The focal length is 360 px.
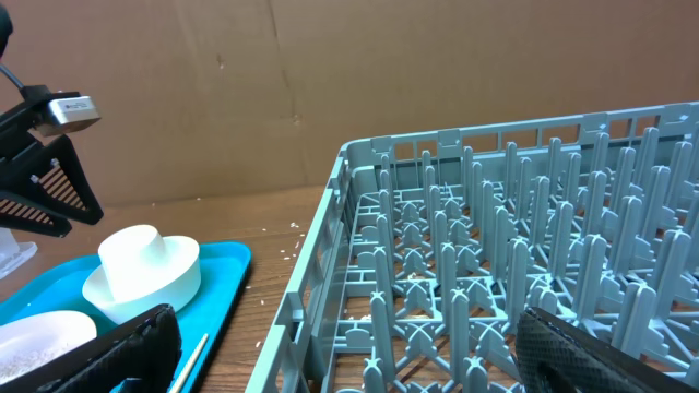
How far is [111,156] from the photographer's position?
66.2cm

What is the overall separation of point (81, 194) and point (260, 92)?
0.333 meters

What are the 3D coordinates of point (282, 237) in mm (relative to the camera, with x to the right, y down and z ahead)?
(-90, 60, 502)

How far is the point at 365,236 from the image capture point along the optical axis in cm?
44.8

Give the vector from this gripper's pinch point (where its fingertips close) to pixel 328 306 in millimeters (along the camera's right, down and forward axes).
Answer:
(-15, 60, 209)

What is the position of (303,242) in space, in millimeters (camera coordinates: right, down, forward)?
(-59, 65, 481)

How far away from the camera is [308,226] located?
51.9 cm

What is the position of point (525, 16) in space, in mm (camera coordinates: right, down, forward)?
(259, -258, 507)

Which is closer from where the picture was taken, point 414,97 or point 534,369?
point 534,369

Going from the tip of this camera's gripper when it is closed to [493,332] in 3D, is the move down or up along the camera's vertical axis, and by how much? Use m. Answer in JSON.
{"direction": "down", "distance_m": 0.068}

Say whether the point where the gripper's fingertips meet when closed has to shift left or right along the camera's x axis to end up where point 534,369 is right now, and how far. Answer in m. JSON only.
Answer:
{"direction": "right", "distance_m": 0.047}

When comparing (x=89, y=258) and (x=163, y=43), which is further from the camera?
(x=163, y=43)

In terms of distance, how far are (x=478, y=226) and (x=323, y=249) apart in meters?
0.209

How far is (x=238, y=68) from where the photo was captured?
1.855ft

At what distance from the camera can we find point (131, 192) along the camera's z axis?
0.696m

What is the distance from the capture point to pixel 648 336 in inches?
10.16

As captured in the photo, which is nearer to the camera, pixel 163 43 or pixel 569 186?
pixel 569 186

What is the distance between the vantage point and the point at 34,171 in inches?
10.96

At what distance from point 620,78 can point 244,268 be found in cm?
61.2

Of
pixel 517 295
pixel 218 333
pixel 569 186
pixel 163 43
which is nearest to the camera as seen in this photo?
pixel 517 295

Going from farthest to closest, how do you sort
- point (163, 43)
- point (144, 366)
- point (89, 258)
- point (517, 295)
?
point (163, 43) > point (89, 258) > point (517, 295) > point (144, 366)

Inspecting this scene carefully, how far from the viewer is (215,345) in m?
0.338

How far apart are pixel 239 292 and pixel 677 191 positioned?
506 millimetres

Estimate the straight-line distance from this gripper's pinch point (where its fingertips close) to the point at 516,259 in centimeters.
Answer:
21.3

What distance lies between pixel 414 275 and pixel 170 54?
19.92 inches

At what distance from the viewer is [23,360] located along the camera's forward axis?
1.127 feet

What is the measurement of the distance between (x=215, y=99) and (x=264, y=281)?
1.106 feet
